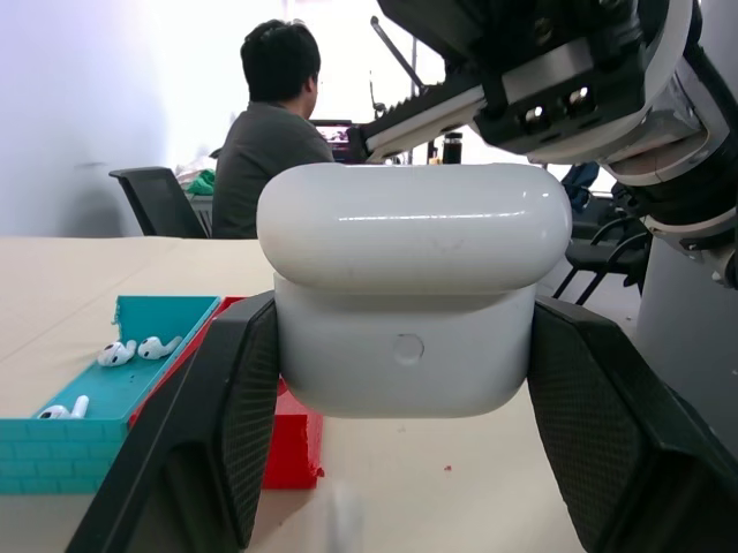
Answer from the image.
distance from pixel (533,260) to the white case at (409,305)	2.3 centimeters
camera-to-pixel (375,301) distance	8.3 centimeters
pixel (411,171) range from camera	8.0 centimeters
